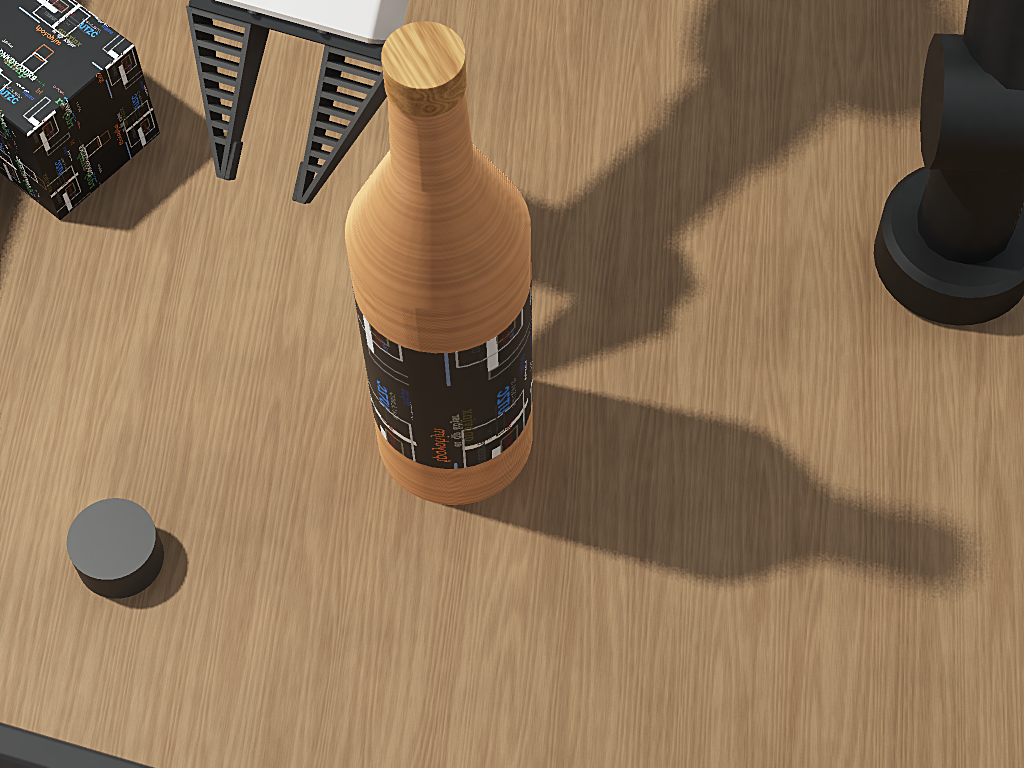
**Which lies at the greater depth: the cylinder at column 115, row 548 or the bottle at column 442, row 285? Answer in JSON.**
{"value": "cylinder"}

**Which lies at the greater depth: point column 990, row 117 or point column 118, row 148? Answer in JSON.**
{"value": "point column 118, row 148"}

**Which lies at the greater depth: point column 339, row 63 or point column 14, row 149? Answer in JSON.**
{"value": "point column 14, row 149"}

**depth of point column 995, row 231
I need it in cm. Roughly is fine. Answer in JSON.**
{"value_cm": 95}

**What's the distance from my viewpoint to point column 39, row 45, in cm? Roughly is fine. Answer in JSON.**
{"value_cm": 100}

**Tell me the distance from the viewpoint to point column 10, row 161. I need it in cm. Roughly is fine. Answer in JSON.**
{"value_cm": 102}

